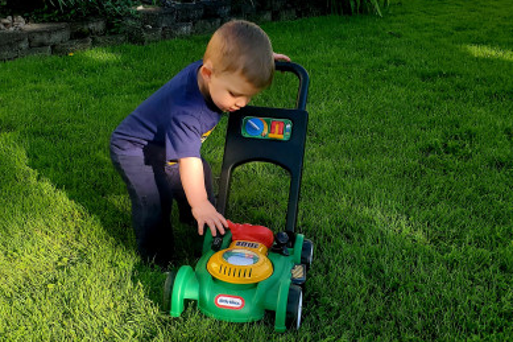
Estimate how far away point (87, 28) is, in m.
5.535
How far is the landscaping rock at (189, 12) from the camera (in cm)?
621.9
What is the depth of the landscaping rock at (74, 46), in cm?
543.4
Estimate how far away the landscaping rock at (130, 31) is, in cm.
576.2
